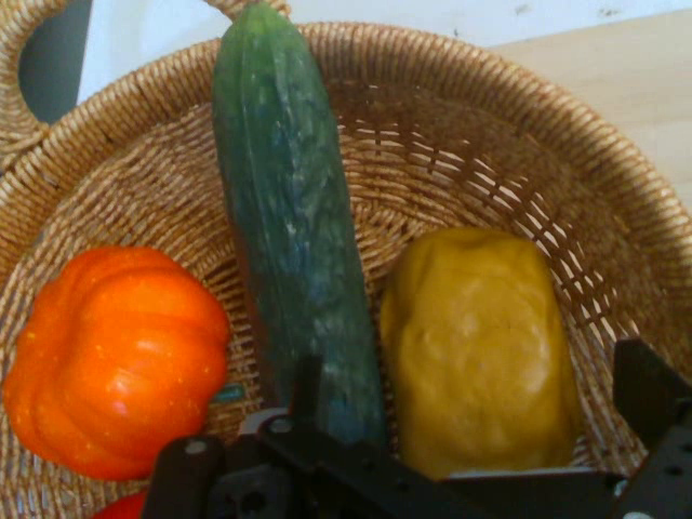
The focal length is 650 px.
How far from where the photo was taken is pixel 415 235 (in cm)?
25.8

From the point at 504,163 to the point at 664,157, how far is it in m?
0.075

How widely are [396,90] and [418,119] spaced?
15 millimetres

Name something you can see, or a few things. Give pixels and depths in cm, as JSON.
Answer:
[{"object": "yellow pepper", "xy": [476, 346], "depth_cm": 19.2}, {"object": "cucumber", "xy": [297, 233], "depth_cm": 18.5}]

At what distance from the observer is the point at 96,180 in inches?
9.41

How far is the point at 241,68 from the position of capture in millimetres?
182

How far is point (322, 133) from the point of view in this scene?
18.7 cm

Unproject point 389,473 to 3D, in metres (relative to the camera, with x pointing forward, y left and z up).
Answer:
(0.107, -0.007, -0.035)

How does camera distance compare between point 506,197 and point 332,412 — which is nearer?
point 332,412

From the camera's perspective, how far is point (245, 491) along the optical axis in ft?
0.380

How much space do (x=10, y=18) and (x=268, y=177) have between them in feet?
0.276

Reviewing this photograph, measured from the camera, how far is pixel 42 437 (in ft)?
0.674

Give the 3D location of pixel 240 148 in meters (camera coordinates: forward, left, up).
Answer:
(0.184, 0.030, 0.031)

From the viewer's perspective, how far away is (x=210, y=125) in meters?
0.237

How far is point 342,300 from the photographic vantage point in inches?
7.51

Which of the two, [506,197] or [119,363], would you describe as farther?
[506,197]

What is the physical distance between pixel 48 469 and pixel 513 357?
18.5cm

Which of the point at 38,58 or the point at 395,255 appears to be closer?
the point at 395,255
